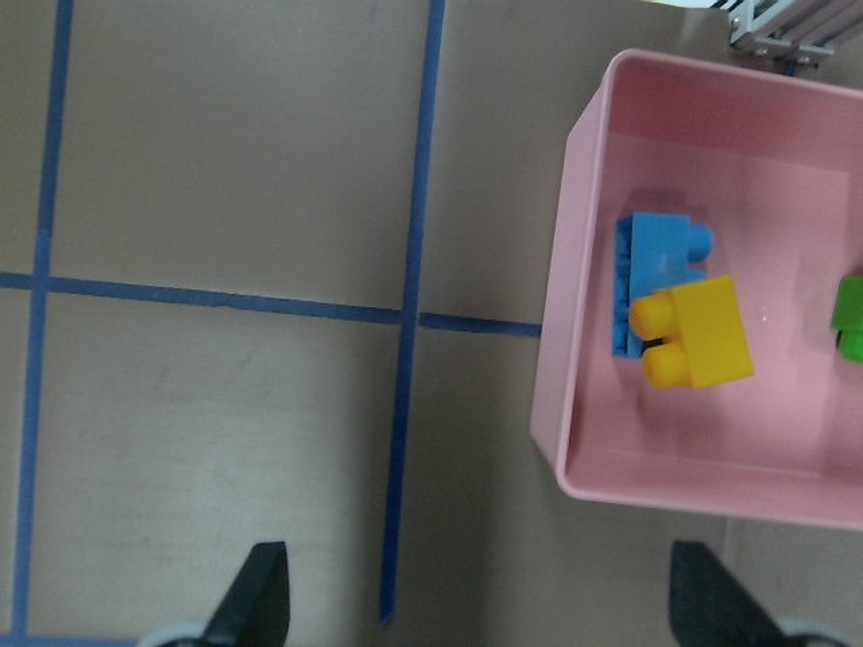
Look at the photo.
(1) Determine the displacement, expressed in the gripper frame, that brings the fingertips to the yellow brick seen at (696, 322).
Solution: Move the gripper 13.9 cm to the right, 3.6 cm up and 21.4 cm forward.
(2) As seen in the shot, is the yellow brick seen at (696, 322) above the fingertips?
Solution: Yes.
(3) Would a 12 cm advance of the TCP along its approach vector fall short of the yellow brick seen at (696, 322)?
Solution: Yes.
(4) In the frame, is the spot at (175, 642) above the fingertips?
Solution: No.
